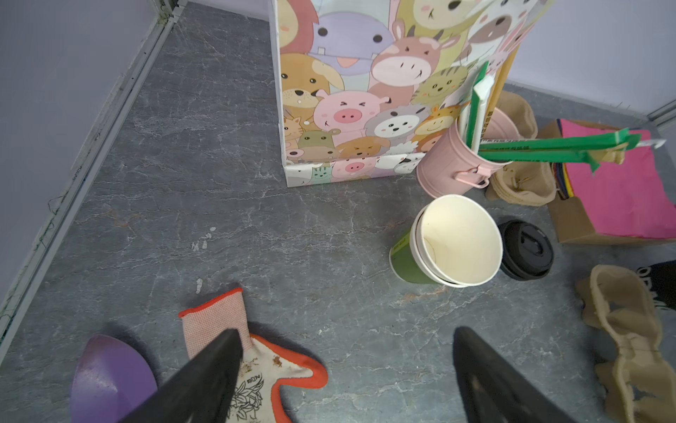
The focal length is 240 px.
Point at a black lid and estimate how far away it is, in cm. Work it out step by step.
Position in the image: (529, 253)
Edges: (525, 222), (527, 279)
Size in the image = sqrt((527 - 525)^2 + (279 - 222)^2) = 57 px
True size ≈ 8.2 cm
Distance from the camera = focal length * true size / size in the image = 240 * 8.2 / 57 = 34.5 cm
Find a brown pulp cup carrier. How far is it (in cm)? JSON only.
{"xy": [618, 310], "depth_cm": 35.7}
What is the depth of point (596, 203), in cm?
38.8
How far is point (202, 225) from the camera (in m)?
0.32
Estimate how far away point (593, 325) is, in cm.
35.8
